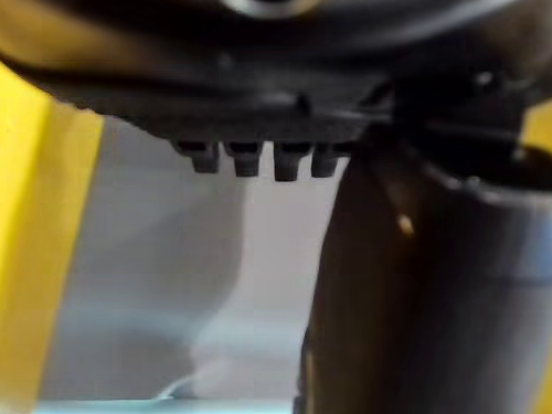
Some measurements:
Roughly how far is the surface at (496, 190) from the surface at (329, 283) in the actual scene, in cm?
Somewhere around 3.4cm.

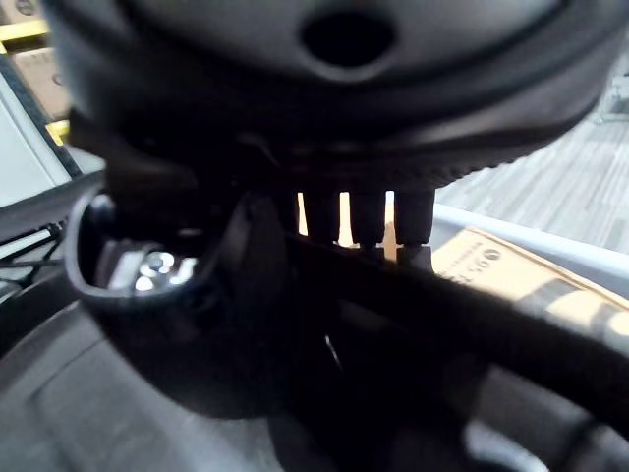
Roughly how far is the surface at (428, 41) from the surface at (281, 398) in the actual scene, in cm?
Somewhere around 9.7cm.

